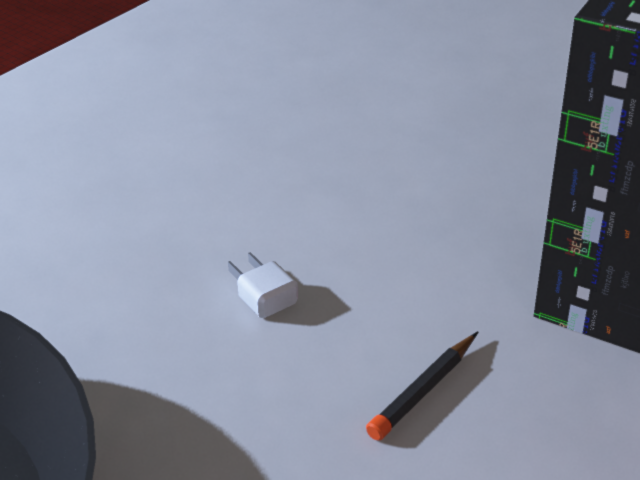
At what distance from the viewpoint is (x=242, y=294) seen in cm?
59.4

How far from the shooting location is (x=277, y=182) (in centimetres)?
68.4

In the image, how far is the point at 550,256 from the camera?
1.833ft

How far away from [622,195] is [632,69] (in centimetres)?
6.4

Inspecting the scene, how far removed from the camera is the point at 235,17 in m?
0.851

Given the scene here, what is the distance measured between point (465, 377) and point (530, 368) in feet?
0.108

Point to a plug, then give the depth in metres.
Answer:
(265, 287), 0.584 metres

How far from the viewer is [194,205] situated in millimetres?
667

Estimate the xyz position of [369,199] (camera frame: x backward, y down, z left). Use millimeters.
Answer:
(-670, -24, -29)

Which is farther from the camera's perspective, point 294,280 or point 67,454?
point 294,280

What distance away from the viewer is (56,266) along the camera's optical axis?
62.5cm

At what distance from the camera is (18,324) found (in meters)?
0.522

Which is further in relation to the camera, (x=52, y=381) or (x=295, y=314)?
(x=295, y=314)

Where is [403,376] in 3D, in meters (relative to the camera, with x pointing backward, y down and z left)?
(-0.556, 0.067, -0.041)

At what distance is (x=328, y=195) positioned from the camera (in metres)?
0.673

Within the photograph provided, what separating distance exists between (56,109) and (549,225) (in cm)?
36.0

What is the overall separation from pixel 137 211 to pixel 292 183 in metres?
0.094

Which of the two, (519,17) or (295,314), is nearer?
(295,314)
